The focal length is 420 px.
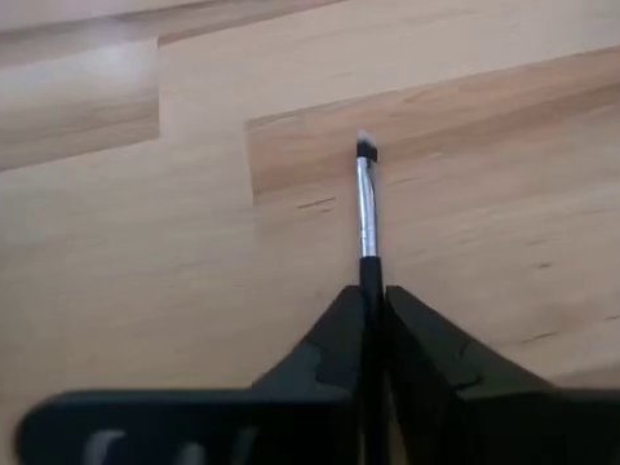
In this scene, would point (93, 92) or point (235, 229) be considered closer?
point (235, 229)

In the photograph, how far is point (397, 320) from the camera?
0.276 ft

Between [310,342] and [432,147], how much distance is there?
69 mm

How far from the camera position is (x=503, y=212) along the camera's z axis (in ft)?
0.347

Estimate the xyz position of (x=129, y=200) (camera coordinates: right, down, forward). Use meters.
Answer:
(-0.052, -0.009, 0.124)

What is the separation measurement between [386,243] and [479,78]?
0.192ft

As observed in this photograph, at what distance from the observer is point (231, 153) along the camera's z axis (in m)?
0.124

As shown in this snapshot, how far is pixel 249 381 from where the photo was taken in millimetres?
101

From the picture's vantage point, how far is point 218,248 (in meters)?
0.115

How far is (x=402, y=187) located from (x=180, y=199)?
0.063 metres

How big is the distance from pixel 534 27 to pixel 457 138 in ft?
0.153

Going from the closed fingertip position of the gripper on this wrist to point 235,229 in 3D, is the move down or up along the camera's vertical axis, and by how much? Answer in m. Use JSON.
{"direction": "up", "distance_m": 0.021}

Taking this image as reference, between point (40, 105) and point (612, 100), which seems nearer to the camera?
point (612, 100)

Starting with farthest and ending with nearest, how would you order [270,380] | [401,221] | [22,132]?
[22,132], [401,221], [270,380]

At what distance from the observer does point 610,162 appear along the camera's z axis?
0.347 feet

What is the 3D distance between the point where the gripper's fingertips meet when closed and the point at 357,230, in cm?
2.1

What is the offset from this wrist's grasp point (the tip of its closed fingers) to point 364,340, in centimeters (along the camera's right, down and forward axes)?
(-0.7, 0.1, -2.9)

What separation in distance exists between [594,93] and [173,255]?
0.126 m

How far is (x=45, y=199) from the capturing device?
5.06 inches

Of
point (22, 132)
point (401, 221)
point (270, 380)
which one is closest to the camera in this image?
point (270, 380)

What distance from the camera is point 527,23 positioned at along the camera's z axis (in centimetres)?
12.4

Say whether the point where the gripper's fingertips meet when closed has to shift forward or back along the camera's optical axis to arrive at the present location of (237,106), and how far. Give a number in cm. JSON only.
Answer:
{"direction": "forward", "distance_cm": 2.1}

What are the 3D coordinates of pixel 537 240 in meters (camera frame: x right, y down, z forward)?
(0.058, 0.002, 0.102)

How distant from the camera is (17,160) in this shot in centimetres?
13.5

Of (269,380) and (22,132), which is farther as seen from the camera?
(22,132)

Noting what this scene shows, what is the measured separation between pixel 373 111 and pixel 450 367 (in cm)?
8.1

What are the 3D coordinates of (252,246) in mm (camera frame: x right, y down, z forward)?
(-15, 4, 113)
